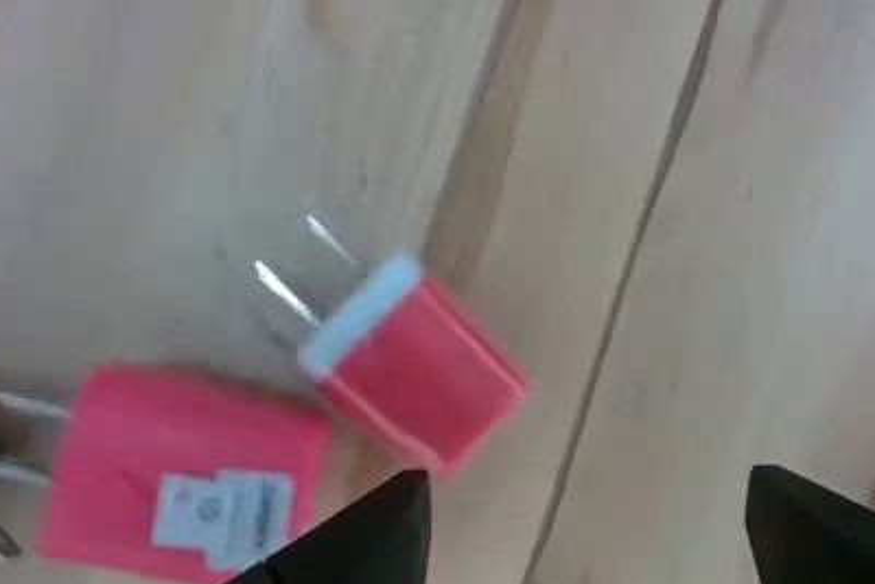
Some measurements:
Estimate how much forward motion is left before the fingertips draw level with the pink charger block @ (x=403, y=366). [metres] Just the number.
0.032
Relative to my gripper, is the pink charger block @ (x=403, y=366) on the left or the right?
left
